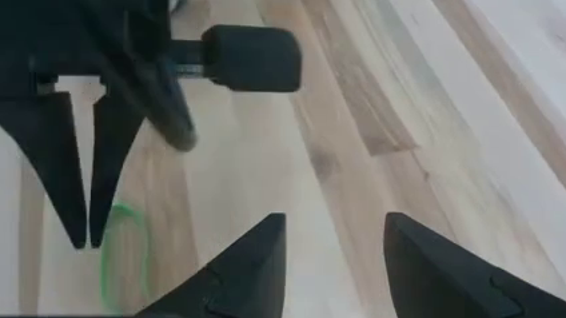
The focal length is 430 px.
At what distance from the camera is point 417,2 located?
426mm

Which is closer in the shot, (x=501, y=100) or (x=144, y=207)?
(x=144, y=207)

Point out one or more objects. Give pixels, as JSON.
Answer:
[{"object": "band", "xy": [120, 262]}]

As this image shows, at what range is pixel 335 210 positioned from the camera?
0.288 meters

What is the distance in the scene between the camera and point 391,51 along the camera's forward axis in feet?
1.249

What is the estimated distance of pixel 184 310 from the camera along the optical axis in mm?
61

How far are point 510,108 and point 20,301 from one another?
1.208 feet

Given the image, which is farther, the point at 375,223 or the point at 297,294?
the point at 375,223

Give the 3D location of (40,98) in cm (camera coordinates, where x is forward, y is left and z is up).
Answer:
(17.2, 9.5, 2.4)

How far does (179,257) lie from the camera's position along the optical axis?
0.866 ft

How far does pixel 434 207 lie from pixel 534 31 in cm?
24.1

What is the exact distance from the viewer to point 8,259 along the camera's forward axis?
257 mm

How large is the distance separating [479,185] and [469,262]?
0.252 m

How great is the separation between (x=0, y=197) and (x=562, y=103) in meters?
0.428

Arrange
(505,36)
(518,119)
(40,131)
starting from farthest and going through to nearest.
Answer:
(505,36) > (518,119) > (40,131)

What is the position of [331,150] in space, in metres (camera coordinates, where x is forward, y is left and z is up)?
(0.316, -0.036, 0.006)

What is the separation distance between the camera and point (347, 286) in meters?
0.259

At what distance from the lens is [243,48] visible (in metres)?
0.176
